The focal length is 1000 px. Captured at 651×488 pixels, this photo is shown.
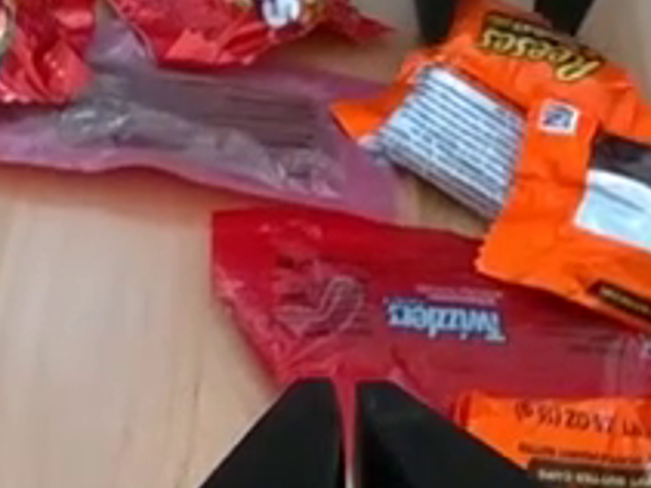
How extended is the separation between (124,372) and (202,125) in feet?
0.23

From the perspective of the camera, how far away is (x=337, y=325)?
212 mm

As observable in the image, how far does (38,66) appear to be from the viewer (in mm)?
234

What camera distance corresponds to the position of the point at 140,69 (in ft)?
0.82

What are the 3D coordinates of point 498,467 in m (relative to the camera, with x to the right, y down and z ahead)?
(0.014, 0.018, 0.083)

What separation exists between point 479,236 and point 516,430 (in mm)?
61

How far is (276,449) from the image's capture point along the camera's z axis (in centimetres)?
8.5

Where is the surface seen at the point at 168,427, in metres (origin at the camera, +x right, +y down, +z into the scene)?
(-0.031, 0.036, 0.196)

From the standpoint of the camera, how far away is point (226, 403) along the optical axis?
202 mm

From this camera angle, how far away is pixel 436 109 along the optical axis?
25.1 cm

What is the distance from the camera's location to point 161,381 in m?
0.20

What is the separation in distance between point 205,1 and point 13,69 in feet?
0.18

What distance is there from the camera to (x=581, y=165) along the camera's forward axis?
227mm

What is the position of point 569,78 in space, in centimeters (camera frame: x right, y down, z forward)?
(5.9, -4.0, 24.8)

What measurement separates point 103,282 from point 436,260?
74mm

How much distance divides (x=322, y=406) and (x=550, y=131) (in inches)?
5.84

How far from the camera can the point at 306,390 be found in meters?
0.10
